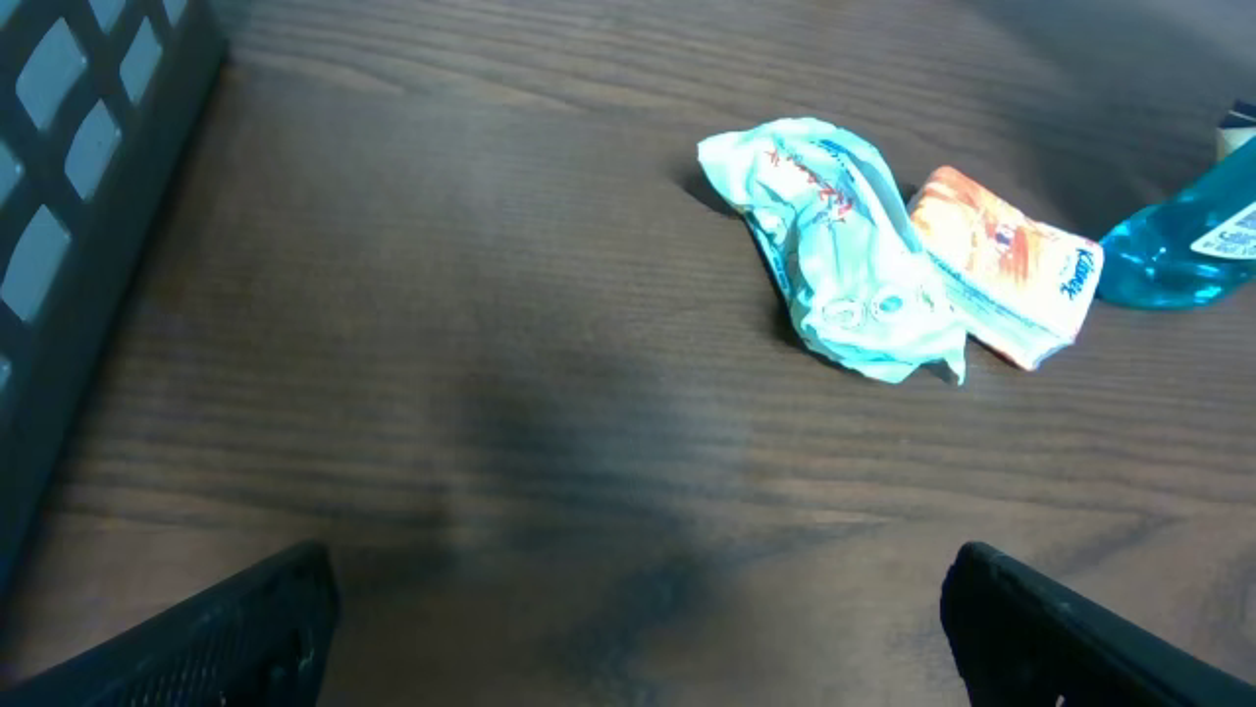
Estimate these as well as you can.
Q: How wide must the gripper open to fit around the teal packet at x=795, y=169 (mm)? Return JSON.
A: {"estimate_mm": 49}
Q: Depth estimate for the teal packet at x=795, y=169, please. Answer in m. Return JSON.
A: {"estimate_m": 0.226}
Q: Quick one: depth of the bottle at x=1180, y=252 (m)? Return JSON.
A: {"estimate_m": 0.242}
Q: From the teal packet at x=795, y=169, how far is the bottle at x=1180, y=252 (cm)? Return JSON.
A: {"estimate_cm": 15.5}
